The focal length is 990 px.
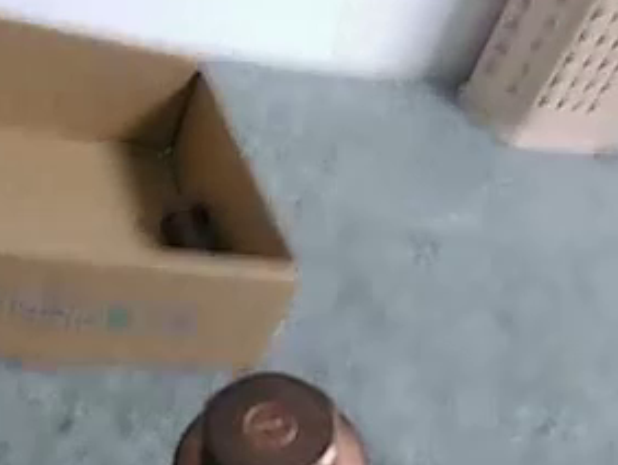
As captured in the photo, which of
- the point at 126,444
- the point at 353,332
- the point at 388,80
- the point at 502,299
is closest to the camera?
the point at 126,444

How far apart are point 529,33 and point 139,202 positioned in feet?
1.09

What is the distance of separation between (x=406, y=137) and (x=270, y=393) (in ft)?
1.65

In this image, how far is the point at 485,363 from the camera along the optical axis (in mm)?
437

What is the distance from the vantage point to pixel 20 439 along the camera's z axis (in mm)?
305

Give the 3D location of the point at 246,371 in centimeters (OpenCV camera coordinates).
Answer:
(-2.4, 5.3, 37.1)

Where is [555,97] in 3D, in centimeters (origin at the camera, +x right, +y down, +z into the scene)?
(16.2, -8.8, 66.5)

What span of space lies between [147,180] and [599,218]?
29.9cm

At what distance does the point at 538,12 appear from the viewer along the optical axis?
0.66 m

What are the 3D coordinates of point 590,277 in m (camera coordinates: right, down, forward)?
(0.155, 0.025, 0.545)

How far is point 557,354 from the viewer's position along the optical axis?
467mm

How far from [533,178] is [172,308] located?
1.144 feet

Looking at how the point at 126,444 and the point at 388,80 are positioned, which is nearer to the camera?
the point at 126,444

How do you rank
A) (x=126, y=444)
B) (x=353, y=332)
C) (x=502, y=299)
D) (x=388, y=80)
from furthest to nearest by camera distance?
(x=388, y=80), (x=502, y=299), (x=353, y=332), (x=126, y=444)

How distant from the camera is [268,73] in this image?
1.975 feet

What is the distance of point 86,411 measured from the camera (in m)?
0.33

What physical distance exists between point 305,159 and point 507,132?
19.8cm

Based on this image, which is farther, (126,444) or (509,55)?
(509,55)

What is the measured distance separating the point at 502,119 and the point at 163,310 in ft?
1.31

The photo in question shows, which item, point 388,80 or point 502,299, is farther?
point 388,80

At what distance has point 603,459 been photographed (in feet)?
1.35

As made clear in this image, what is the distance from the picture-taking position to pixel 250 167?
0.40m

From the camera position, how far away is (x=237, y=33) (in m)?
0.60
